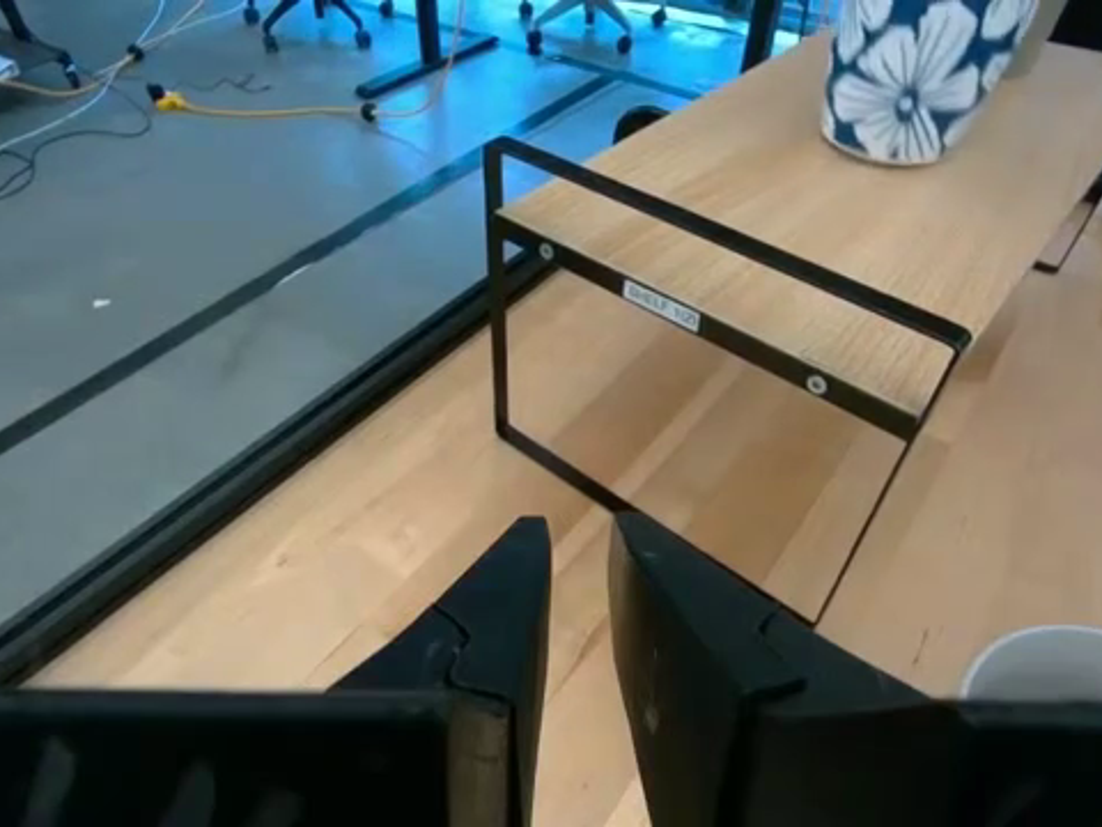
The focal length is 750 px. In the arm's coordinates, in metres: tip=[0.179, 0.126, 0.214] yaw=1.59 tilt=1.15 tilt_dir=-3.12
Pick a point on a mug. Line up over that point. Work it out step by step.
Mug: pixel (919, 74)
Going straight down, the gripper lands: below the picture
Gap right in the picture ≈ 0.177 m
Gap up in the picture ≈ 0.294 m
Picture right, in the arm's axes = (cos(yaw), sin(yaw)) = (cos(1.59), sin(1.59)) = (-0.019, 1.000)
Picture up, in the arm's axes = (-sin(yaw), cos(yaw)) = (-1.000, -0.019)
Move = gap right × picture right + gap up × picture up = 0.177 × (-0.019, 1.000) + 0.294 × (-1.000, -0.019) = (-0.297, 0.171) m
New position = tip + move = (0.179, 0.126) + (-0.297, 0.171) = (-0.118, 0.297) m
Distance to move = √((-0.297)² + 0.171²) = 0.343 m
Lined up before moving (within 0.02 m)? 0.343 ≥ 0.02, so no
